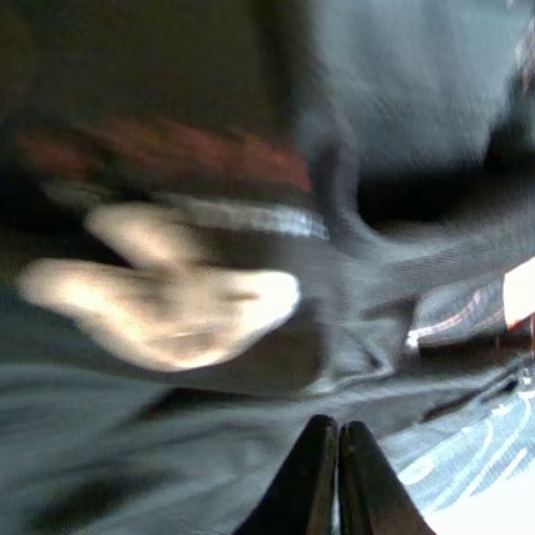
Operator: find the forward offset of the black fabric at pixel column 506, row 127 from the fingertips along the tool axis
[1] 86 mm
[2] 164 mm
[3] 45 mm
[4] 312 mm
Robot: 3
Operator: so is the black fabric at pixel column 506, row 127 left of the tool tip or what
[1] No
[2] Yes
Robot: 1
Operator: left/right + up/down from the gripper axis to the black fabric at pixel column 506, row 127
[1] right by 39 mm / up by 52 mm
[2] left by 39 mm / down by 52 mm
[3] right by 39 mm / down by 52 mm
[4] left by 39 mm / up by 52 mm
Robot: 1
